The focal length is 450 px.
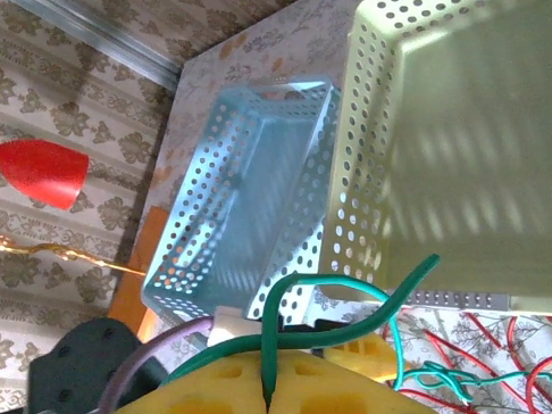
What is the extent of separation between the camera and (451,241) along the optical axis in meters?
0.37

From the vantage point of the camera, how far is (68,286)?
0.79m

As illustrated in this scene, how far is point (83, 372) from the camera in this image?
0.24 metres

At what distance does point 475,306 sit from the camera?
0.868 feet

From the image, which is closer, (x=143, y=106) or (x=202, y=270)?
(x=202, y=270)

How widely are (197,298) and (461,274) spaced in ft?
1.15

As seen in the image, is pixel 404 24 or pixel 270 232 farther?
pixel 270 232

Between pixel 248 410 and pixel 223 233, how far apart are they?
54.4 cm

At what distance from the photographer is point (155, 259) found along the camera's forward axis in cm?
55.5

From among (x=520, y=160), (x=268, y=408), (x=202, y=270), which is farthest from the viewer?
(x=202, y=270)

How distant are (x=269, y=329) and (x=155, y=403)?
2.7cm

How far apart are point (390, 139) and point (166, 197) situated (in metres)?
0.45

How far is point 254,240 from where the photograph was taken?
55.3cm

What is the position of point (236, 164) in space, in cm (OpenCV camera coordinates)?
(-5.4, -5.8, 60.6)

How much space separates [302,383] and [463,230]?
0.33 metres

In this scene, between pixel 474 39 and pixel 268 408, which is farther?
pixel 474 39

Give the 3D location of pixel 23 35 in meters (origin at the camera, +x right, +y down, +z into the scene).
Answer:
(-0.448, -0.303, 0.761)

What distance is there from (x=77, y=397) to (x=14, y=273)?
608 millimetres

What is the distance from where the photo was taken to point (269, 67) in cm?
66.2

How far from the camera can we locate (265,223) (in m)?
0.55

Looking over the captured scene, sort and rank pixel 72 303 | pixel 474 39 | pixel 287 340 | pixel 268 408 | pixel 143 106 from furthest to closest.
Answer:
1. pixel 143 106
2. pixel 72 303
3. pixel 474 39
4. pixel 287 340
5. pixel 268 408

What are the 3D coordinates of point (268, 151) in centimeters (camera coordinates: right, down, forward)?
(-1.0, -7.3, 59.2)

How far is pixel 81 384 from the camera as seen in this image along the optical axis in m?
0.23
